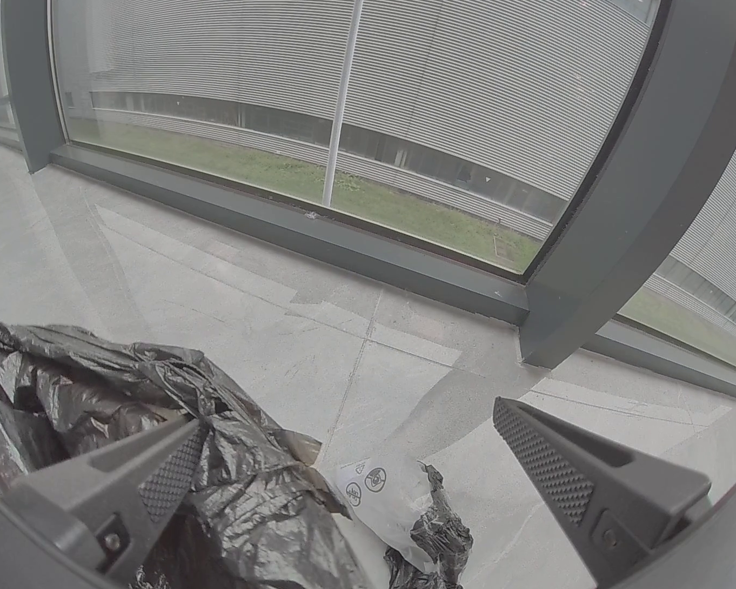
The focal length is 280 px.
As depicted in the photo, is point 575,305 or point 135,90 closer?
point 575,305

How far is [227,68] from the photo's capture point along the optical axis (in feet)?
1.18

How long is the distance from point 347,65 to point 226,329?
0.42 metres

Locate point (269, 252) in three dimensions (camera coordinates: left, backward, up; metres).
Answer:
(0.174, -0.474, 0.073)

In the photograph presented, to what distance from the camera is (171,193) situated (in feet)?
1.58

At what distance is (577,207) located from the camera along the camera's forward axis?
0.35m

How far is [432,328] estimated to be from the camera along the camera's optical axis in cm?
41.2

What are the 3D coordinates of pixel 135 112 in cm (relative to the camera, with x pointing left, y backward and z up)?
(54.8, -44.6, 41.2)

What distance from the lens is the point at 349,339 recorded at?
382 millimetres

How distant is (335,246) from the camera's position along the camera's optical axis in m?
0.46

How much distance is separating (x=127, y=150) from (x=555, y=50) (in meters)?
0.93

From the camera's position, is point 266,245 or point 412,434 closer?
point 412,434

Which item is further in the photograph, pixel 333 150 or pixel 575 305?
pixel 333 150

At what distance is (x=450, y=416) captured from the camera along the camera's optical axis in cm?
32.6

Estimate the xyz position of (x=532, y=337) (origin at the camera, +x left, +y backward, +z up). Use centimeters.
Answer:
(-24.2, -38.1, -6.7)

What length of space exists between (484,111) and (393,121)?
137 millimetres

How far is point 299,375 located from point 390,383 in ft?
0.37

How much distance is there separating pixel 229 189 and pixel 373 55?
1.250ft

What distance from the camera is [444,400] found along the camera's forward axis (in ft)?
1.11

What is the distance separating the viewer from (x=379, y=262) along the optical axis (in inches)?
17.80

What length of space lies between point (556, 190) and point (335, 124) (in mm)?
371
